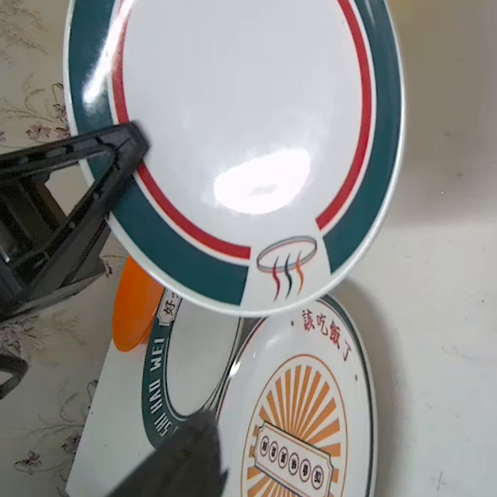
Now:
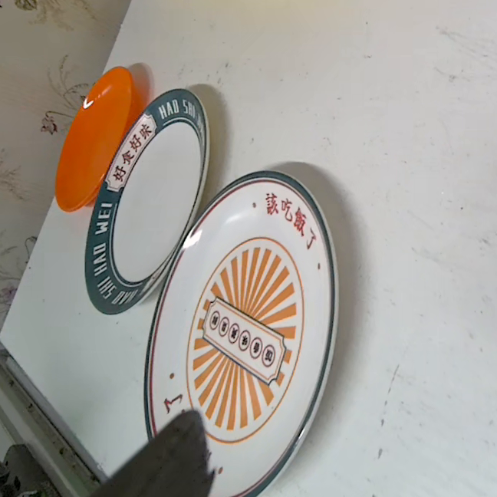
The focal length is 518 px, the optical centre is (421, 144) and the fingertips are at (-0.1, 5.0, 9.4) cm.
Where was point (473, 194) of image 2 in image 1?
[491, 286]
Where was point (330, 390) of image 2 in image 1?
out of view
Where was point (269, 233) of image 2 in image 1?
[308, 349]
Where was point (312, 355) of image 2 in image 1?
[358, 471]
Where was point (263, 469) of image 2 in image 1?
out of view
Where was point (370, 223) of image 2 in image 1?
[401, 327]
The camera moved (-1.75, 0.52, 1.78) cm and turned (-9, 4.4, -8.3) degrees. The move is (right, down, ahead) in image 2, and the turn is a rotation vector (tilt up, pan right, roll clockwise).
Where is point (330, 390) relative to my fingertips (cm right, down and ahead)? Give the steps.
In image 1: out of view, so can't triangulate
Estimated depth ≈ 27.4 cm
Right of the camera ≈ -4.8 cm
Down from the camera ≈ 12.2 cm
Offset = (right, down, depth) - fingertips = (-4.8, 12.2, 27.4) - (-0.1, 5.0, 9.4) = (-4.7, 7.2, 18.0) cm
Between the fingers? no
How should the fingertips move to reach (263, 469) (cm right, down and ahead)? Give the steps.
In image 1: out of view, so can't triangulate
Estimated depth ≈ 26.6 cm
Right of the camera ≈ -8.2 cm
Down from the camera ≈ 15.7 cm
Offset = (right, down, depth) - fingertips = (-8.2, 15.7, 26.6) - (-0.1, 5.0, 9.4) = (-8.1, 10.7, 17.2) cm
Between the fingers? no
